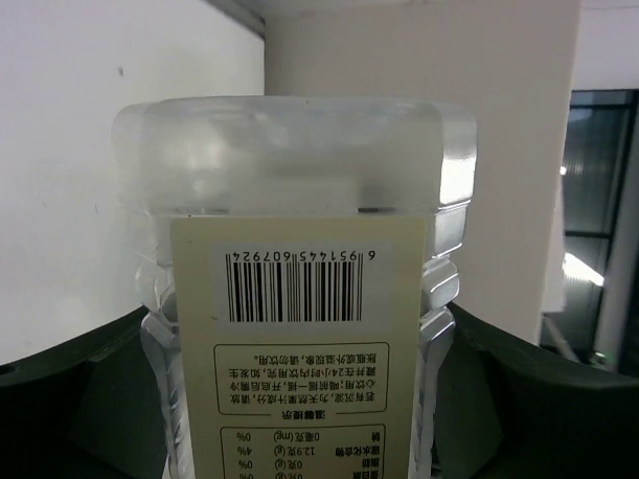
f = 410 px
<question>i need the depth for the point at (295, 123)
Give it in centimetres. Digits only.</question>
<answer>8.6</answer>
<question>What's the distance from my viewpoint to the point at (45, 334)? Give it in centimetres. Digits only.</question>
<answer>36.3</answer>
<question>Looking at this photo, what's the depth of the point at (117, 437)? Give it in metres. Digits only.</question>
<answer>0.086</answer>
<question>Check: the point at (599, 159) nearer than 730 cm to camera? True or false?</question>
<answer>true</answer>
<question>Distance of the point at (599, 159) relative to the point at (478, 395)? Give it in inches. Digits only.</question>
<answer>145.6</answer>
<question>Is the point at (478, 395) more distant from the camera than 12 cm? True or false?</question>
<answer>false</answer>
